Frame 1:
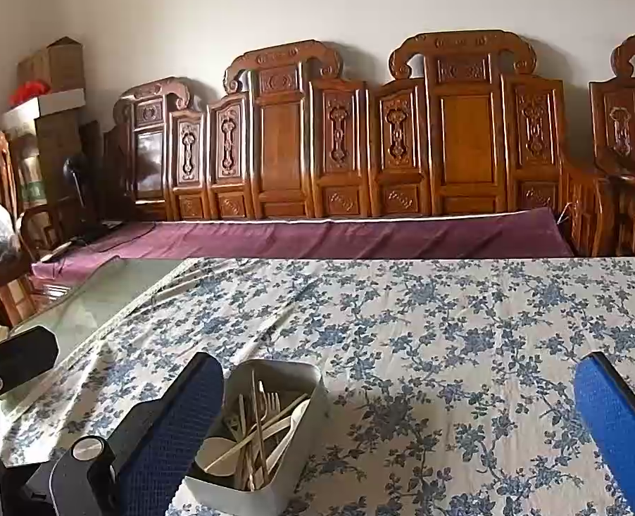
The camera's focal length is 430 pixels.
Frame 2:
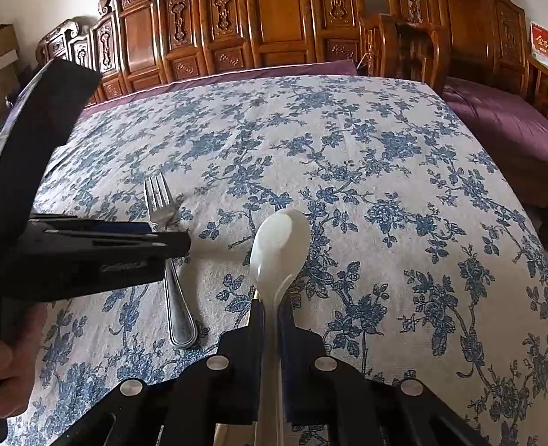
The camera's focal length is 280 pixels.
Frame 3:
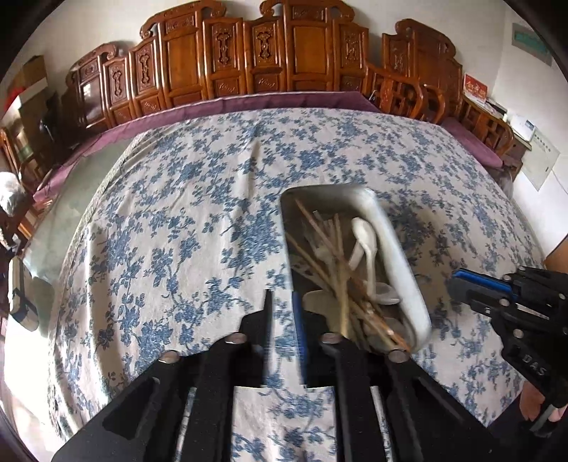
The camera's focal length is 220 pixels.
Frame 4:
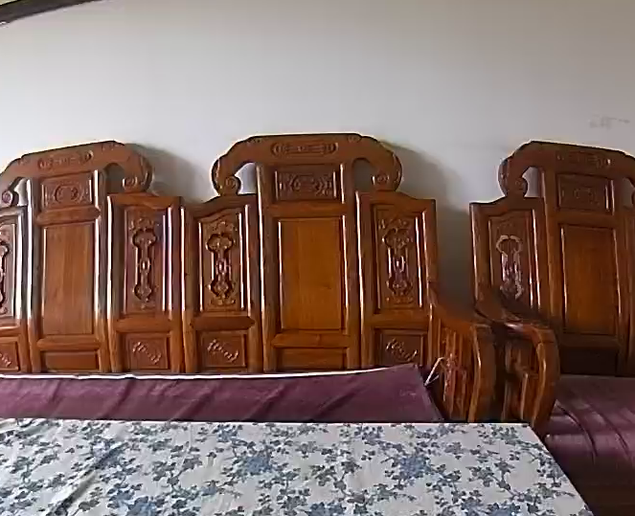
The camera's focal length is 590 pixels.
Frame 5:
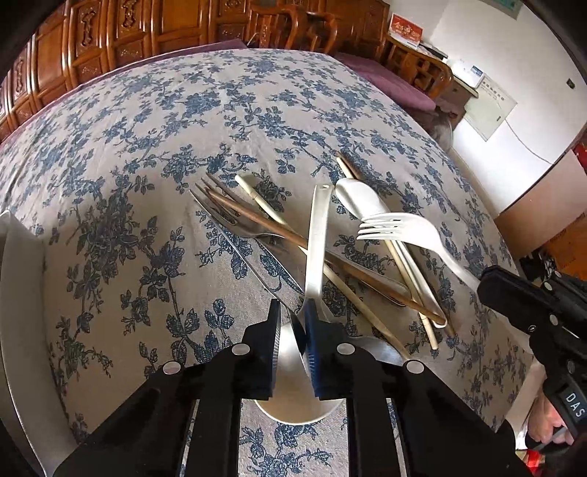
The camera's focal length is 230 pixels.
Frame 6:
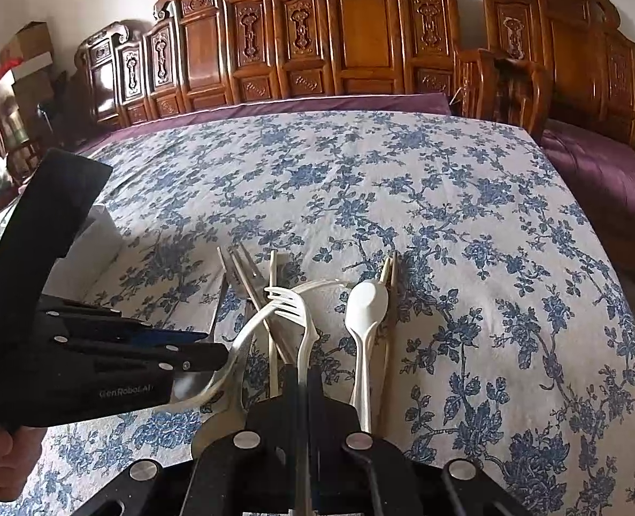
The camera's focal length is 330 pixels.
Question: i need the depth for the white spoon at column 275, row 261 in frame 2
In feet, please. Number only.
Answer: 0.4

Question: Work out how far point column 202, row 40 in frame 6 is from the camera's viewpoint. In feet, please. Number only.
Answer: 3.8

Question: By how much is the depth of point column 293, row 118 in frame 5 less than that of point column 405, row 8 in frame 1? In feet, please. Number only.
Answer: 3.7

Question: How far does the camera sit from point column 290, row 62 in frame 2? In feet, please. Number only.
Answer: 3.4

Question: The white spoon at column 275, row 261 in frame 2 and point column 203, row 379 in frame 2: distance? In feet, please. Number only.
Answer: 0.2

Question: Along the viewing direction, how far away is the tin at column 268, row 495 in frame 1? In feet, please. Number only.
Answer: 1.2

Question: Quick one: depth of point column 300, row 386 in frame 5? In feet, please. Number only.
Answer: 0.3

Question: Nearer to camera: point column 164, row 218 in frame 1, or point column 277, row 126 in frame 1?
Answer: point column 277, row 126 in frame 1

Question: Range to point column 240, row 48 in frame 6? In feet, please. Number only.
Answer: 3.8

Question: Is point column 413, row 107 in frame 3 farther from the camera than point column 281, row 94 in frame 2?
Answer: Yes.

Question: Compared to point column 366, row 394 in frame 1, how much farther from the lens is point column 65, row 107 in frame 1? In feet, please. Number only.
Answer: 4.3

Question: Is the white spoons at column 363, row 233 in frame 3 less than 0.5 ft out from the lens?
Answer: No.

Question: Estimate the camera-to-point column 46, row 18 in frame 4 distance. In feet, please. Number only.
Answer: 5.4

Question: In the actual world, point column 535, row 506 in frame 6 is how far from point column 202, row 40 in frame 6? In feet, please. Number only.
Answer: 5.4

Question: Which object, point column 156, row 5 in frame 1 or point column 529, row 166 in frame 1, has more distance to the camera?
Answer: point column 156, row 5 in frame 1

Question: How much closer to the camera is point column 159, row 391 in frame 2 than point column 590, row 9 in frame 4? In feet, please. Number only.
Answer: 5.0

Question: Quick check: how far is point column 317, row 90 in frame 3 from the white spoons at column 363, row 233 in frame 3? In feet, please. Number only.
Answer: 3.7

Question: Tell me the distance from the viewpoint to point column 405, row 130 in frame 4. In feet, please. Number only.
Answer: 5.5

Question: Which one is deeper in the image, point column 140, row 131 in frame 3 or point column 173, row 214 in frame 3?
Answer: point column 140, row 131 in frame 3

